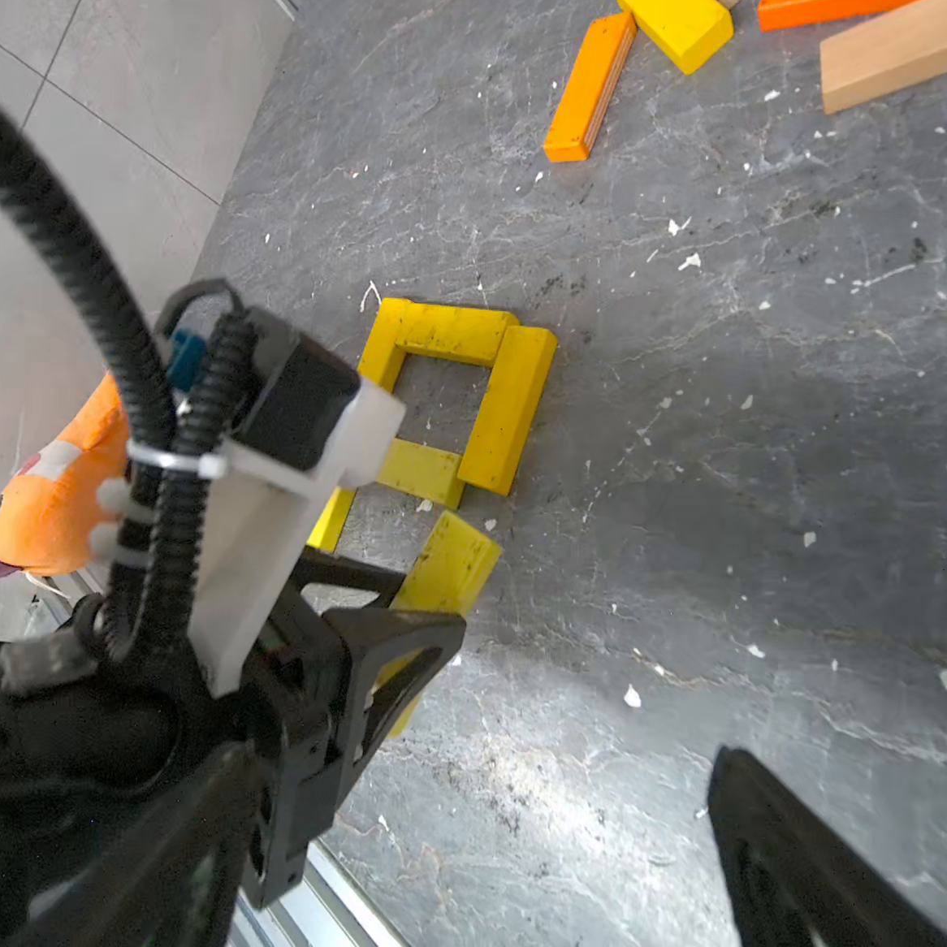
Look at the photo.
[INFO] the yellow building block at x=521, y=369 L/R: right
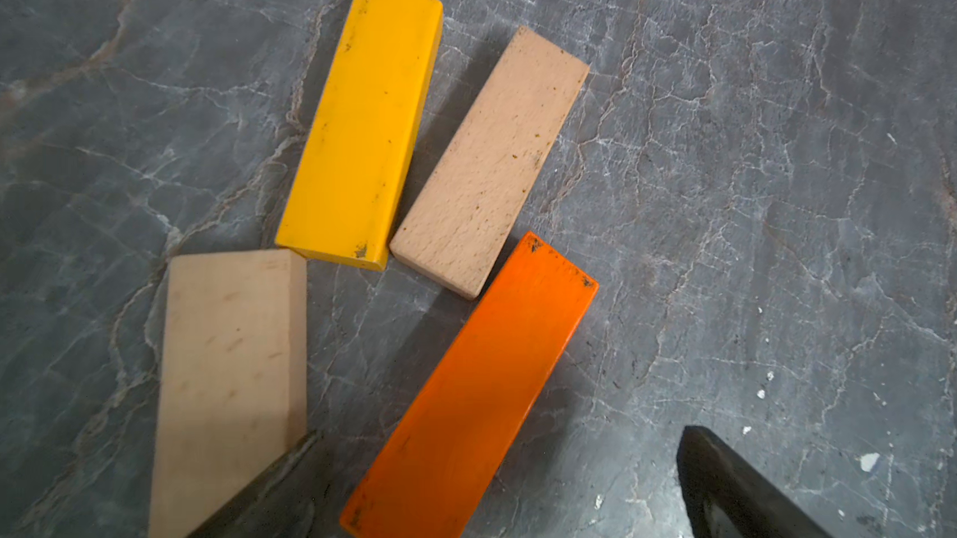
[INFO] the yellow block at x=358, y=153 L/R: left
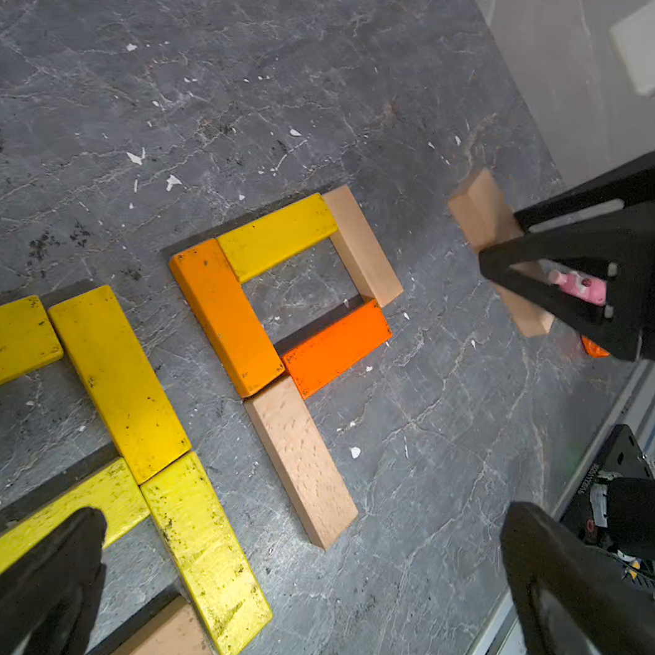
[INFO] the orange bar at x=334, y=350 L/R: right
